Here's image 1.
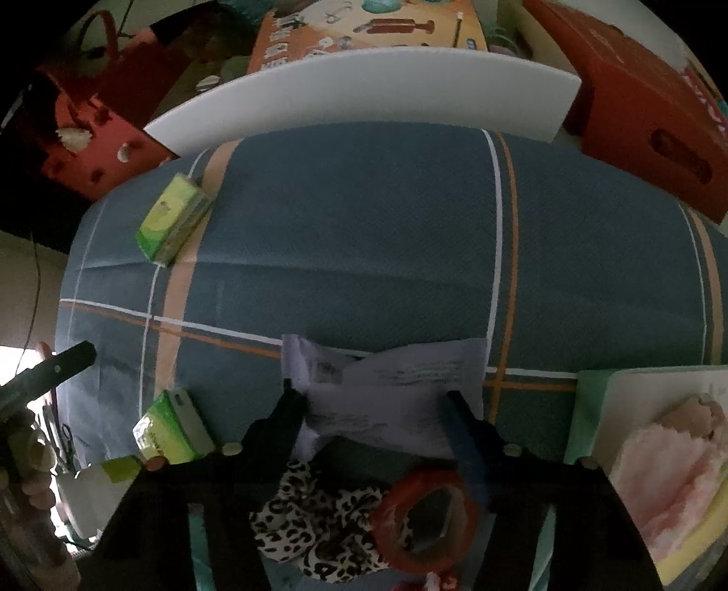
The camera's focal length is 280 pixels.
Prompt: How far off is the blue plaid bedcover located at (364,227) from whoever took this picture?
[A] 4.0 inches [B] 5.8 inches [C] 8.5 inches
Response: B

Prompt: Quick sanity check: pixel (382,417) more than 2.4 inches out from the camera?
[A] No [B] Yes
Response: B

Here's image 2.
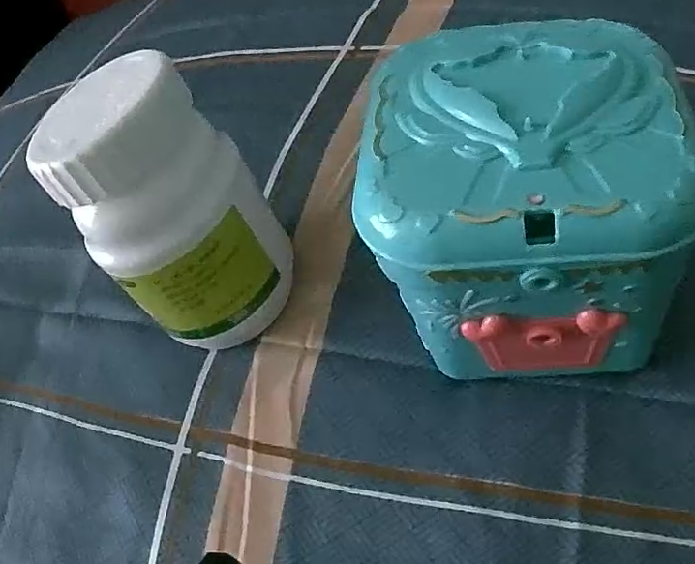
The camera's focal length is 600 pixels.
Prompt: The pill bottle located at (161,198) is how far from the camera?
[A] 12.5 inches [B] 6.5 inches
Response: B

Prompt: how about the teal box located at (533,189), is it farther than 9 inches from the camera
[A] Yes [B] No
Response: B

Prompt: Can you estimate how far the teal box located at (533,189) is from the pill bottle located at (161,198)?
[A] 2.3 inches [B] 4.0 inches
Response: B

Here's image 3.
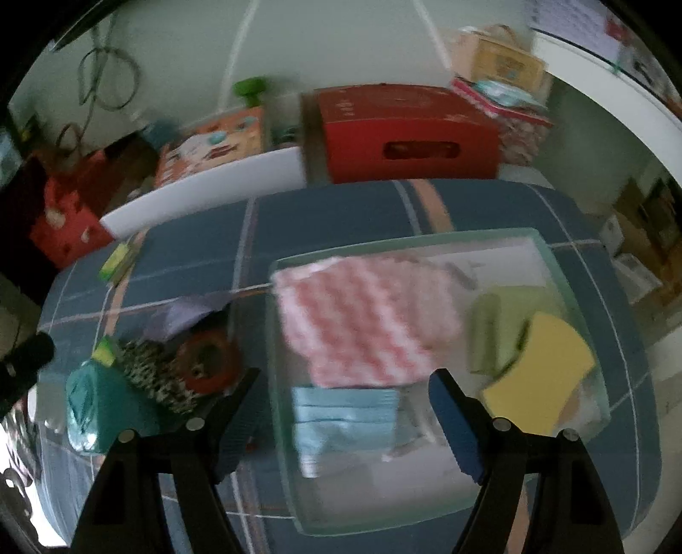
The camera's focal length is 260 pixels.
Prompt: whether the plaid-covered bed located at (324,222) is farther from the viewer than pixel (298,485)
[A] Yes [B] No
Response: A

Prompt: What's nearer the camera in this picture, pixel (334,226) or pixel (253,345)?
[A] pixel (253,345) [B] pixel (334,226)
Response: A

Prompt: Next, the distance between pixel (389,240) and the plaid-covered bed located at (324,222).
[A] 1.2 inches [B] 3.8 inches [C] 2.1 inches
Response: B

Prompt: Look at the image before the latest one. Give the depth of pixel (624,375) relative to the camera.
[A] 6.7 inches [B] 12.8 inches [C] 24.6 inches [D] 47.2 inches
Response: A

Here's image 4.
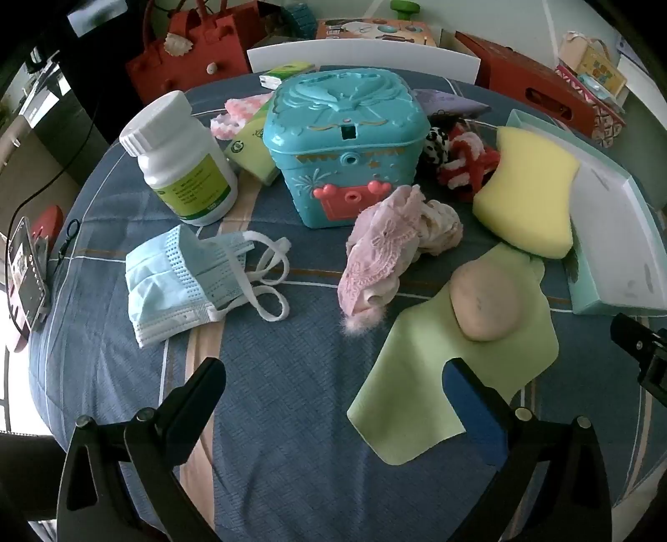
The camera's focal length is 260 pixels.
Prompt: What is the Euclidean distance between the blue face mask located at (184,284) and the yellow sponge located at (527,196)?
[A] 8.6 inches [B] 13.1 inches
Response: A

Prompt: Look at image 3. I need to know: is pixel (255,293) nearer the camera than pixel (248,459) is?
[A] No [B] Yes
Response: A

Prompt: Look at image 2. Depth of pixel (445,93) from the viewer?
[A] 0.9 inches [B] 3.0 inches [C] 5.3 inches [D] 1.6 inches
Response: C

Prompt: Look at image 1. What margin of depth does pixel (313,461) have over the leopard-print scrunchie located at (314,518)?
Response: 0.9 inches.

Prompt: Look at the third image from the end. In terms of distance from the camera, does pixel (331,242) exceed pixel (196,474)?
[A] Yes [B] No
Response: A

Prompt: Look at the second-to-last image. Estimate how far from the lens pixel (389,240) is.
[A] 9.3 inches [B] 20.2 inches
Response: A

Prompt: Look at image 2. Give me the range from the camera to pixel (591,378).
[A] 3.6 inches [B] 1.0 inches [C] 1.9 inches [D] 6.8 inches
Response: D

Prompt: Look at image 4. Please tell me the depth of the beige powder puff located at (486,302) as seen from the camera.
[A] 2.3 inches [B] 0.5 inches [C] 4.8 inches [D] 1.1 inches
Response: C

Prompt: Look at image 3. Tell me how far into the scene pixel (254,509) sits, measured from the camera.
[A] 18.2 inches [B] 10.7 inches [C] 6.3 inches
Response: C

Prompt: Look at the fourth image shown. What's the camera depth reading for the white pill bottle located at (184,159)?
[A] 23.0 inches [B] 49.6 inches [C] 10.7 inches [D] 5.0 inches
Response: D

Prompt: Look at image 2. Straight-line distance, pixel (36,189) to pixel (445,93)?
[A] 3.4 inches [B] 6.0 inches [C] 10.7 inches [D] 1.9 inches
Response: C

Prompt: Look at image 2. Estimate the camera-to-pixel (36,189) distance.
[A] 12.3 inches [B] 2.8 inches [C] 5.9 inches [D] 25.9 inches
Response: A

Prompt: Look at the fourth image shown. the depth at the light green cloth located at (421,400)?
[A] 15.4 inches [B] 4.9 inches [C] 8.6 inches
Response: B

